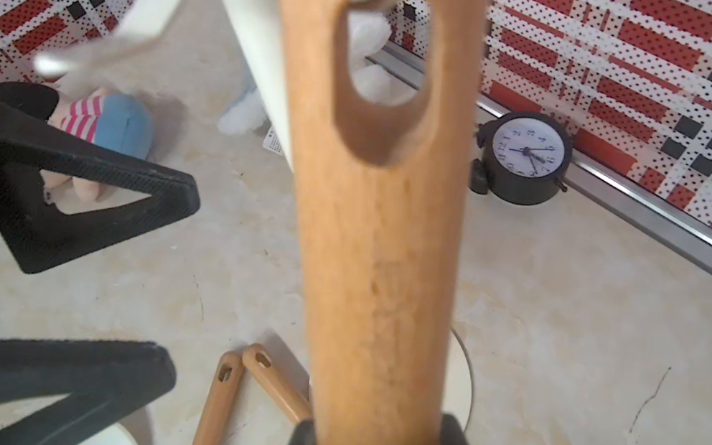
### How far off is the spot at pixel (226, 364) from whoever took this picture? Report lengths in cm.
44.4 centimetres

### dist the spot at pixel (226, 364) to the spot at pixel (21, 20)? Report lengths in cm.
52.4 centimetres

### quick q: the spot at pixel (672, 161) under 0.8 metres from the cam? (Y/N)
Y

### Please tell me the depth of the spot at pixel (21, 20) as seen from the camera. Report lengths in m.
0.631 metres

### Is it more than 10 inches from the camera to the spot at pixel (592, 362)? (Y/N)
Y

